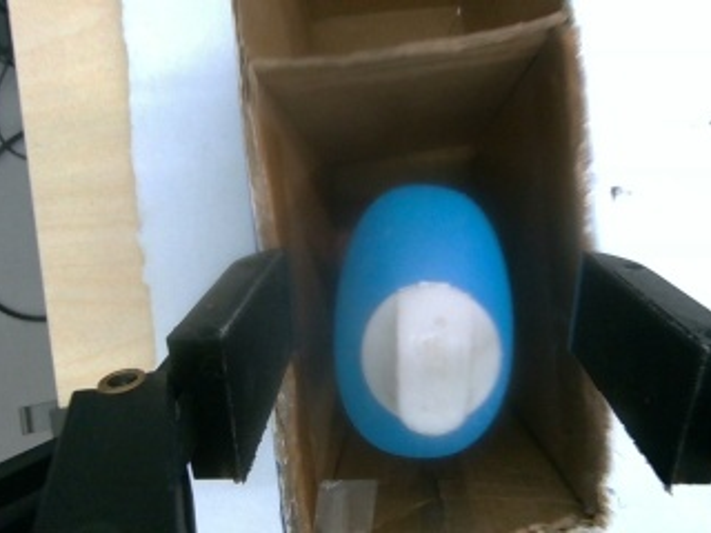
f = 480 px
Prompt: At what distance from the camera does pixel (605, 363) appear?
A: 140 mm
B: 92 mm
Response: B

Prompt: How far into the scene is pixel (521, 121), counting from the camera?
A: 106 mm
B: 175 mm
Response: B

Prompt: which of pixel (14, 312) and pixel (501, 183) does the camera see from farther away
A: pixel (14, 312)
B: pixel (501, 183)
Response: A

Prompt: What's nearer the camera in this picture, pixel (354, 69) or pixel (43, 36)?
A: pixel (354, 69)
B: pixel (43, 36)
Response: A

